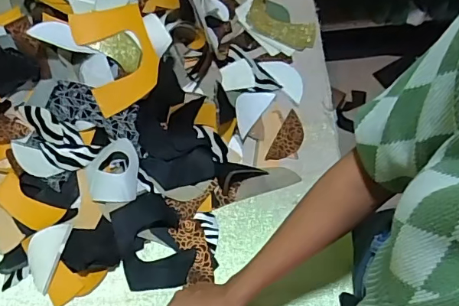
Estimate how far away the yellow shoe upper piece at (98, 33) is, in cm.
70.1
